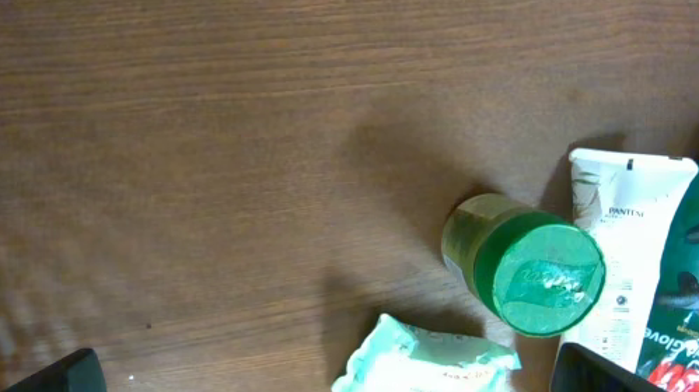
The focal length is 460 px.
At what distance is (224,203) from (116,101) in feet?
0.299

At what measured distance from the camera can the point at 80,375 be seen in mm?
83

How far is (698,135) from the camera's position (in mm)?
333

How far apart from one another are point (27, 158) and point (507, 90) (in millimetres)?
312

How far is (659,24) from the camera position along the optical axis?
31.4cm

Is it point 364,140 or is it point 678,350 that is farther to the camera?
point 678,350

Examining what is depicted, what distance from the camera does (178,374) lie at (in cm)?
31.6

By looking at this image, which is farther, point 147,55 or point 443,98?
point 443,98

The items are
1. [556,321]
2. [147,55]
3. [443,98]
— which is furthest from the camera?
[443,98]

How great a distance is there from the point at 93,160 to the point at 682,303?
428mm

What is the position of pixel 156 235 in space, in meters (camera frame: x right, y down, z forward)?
(-0.128, 0.027, 0.295)

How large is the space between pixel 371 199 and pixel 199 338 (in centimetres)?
15.5

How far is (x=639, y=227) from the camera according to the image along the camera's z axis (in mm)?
303

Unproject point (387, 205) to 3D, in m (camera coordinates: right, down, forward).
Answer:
(0.026, 0.006, 0.313)

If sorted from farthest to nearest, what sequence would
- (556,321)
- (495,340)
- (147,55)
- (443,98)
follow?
(495,340) > (443,98) > (147,55) > (556,321)

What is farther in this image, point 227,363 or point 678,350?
point 678,350

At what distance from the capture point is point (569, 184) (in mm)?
328

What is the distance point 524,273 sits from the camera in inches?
9.55

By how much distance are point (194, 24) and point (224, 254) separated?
14.7cm

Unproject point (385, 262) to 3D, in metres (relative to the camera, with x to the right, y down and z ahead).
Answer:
(0.025, 0.047, 0.320)

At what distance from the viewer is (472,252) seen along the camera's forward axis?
0.268 meters

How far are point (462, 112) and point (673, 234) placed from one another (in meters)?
0.185

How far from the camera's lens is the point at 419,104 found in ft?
0.994
